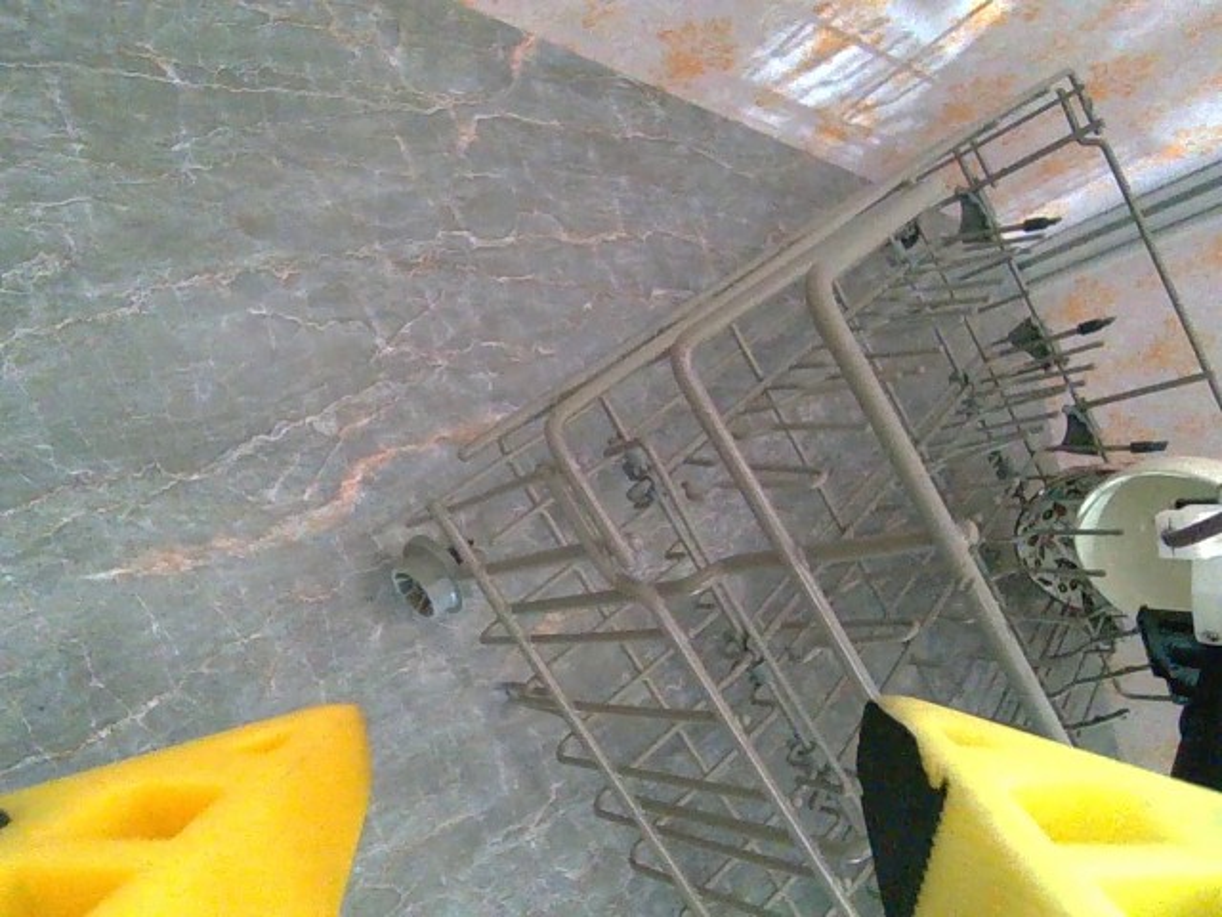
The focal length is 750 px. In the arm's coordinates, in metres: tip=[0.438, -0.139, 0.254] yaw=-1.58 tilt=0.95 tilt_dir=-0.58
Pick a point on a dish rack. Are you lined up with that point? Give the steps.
Dish rack: pixel (736, 535)
Going straight down, the gripper lands at: (233, 710)
Offset right in the picture ≈ 0.259 m
Offset up in the picture ≈ 0.095 m
Picture right, in the arm's axes = (cos(yaw), sin(yaw)) = (cos(-1.58), sin(-1.58)) = (-0.009, -1.000)
Picture up, in the arm's axes = (-sin(yaw), cos(yaw)) = (1.000, -0.009)
Move = offset right · picture right + offset up · picture up = 0.259 · (-0.009, -1.000) + 0.095 · (1.000, -0.009) = (0.093, -0.260) m
Goal = tip + move = (0.438, -0.139) + (0.093, -0.260) = (0.531, -0.399) m
Distance to move = √(0.093² + (-0.260)²) = 0.276 m
Lined up (within 0.02 m)? 0.276 ≥ 0.02, so no
